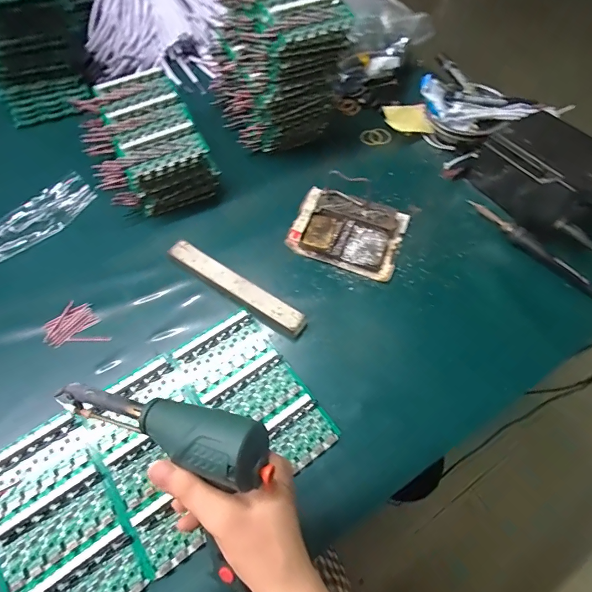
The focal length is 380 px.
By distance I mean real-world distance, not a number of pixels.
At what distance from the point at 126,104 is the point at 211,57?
0.179 metres

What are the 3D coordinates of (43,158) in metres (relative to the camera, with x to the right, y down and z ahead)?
(-0.441, -0.240, 0.664)

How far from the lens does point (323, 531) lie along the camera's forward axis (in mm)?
363

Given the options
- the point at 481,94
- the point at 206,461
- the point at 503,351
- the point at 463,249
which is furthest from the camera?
the point at 481,94

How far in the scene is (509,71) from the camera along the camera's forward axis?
4.239 ft

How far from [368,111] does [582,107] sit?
111.1 centimetres

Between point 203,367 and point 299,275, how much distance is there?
167mm

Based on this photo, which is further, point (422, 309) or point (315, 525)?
point (422, 309)

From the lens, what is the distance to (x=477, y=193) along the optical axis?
0.565 m

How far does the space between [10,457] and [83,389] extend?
0.158 m

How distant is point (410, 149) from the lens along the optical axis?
0.600 meters

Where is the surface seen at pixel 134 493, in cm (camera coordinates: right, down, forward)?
(-15.5, 19.0, 36.5)

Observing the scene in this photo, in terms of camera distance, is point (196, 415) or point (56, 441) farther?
point (56, 441)

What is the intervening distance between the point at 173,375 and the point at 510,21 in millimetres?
1707

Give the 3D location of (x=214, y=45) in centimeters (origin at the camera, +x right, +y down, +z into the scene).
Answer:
(-13.0, -39.9, 60.6)

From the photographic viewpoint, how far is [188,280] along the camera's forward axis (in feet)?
1.598

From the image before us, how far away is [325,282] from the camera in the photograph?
492mm

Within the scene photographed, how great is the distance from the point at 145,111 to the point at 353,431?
1.601ft

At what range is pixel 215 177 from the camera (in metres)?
0.541

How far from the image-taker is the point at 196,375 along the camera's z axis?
0.425 metres

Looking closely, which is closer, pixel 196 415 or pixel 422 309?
pixel 196 415

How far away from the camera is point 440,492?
93.4cm

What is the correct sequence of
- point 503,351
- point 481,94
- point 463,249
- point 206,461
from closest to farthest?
point 206,461
point 503,351
point 463,249
point 481,94
